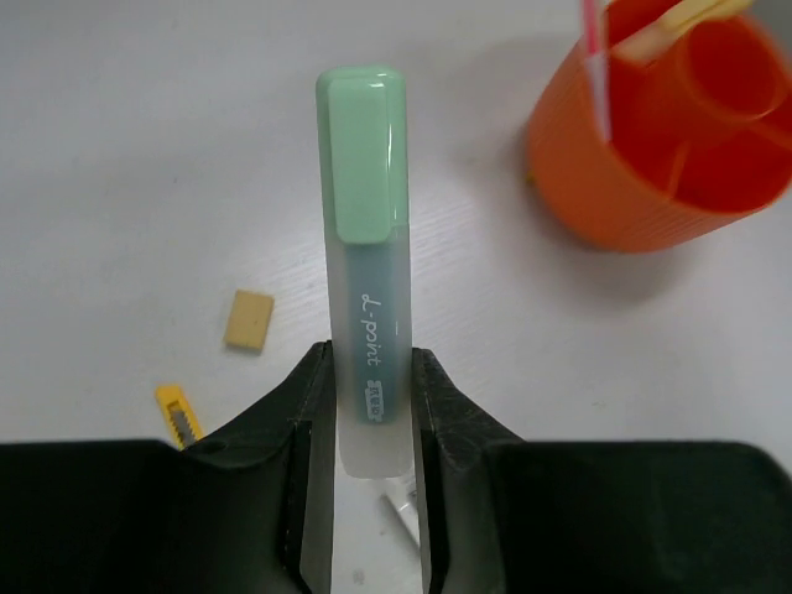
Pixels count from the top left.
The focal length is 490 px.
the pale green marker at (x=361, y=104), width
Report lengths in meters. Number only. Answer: 0.023
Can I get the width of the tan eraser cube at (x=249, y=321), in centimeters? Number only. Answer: 2.3
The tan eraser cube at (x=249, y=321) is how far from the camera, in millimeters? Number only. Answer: 285
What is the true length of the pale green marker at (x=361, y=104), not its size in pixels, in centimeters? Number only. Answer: 11.9
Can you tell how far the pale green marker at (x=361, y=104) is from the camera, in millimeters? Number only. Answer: 118
